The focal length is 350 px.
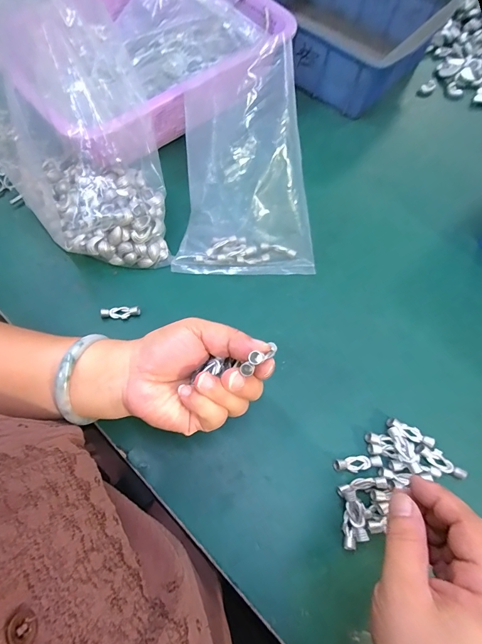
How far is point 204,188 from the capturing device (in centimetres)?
38.5

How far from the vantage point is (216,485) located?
28.3 centimetres

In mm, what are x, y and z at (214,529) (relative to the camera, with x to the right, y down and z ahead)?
(-22, 164, 269)

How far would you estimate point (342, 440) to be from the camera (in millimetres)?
310

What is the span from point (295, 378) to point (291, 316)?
0.06 m

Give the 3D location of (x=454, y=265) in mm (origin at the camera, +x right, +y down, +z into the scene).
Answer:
(218, -57, 396)

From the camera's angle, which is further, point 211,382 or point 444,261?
point 444,261

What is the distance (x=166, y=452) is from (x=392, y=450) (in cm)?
18.8

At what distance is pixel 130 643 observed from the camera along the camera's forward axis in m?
0.15

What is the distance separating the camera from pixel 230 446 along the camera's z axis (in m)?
0.30

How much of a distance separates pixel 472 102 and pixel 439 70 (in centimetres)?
6.7

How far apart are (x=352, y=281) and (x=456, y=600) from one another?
0.27 metres

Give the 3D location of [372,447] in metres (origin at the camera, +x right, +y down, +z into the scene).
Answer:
(0.107, 0.106, 0.303)

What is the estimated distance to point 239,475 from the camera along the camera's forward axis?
28.7cm

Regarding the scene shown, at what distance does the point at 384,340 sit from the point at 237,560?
23.6 centimetres

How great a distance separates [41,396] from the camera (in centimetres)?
23.1

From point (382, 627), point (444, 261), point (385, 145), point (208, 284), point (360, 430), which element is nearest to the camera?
point (382, 627)

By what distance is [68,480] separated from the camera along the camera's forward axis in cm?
18.3

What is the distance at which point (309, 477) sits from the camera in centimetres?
29.3

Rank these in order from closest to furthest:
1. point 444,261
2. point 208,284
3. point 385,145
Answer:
point 208,284
point 444,261
point 385,145

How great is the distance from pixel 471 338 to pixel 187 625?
0.34 meters

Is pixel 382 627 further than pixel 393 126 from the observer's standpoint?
No

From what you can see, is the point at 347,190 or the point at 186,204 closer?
the point at 186,204
